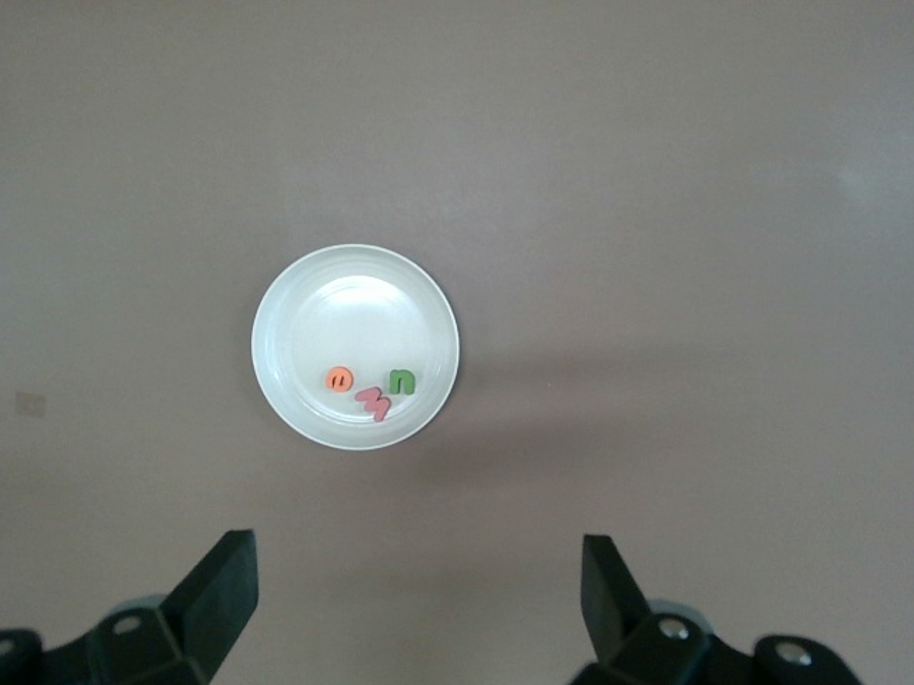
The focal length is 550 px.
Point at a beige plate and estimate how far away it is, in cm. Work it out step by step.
Position in the image: (330, 306)
Edge pixels: (252, 347), (460, 347)
Apparent size = 460 − 252 = 208 px
True size ≈ 19.9 cm
Distance = focal length × true size / apparent size = 550 × 19.9 / 208 = 52.6 cm
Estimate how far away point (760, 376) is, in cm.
55.1
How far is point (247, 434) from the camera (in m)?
0.56
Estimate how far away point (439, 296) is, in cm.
51.8
